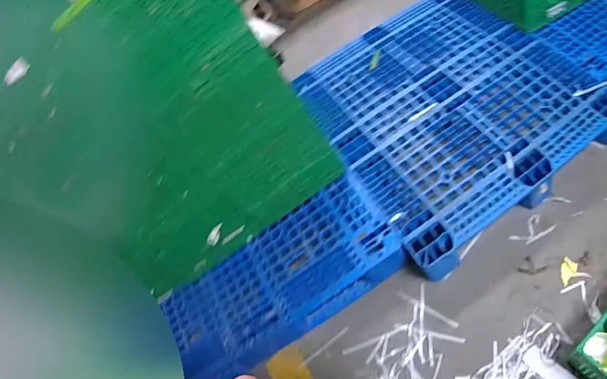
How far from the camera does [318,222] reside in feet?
4.904

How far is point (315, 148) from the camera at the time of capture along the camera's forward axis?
4.619 feet

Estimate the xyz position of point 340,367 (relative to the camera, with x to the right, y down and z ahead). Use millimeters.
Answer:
(108, 584, 1294)

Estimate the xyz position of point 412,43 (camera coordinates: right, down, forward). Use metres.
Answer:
(0.463, -0.646, 1.724)

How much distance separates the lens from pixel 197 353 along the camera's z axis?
1.405 meters

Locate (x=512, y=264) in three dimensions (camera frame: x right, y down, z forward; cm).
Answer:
(68.2, 24.9, 124.7)

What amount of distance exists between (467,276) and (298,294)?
56.3cm

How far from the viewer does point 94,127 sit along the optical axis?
1018 mm

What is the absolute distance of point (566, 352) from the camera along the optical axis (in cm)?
102.7

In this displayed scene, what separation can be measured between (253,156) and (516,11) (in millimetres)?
1160

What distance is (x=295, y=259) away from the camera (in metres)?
1.437

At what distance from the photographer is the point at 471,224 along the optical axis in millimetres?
1223

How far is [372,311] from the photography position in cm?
136.4

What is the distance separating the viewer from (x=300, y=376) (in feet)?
4.367
